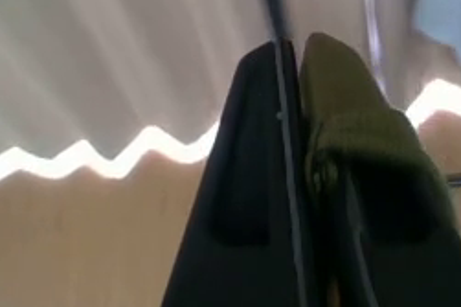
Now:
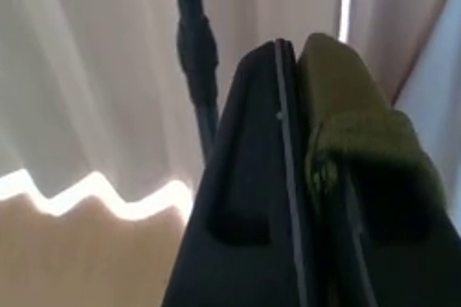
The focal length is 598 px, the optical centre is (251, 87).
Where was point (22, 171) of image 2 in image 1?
[81, 141]
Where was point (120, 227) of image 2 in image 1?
[183, 172]
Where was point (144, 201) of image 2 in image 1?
[201, 139]
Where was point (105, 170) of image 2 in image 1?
[158, 121]
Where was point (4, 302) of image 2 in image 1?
[94, 265]
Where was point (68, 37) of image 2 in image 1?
out of view
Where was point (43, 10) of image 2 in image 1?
out of view
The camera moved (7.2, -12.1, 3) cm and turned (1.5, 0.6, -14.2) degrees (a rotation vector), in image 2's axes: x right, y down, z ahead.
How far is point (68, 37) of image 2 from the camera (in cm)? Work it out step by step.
In image 1: out of view, so can't triangulate
Depth ≈ 82.8 cm
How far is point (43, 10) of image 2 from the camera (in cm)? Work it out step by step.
In image 1: out of view, so can't triangulate
Depth ≈ 78.8 cm
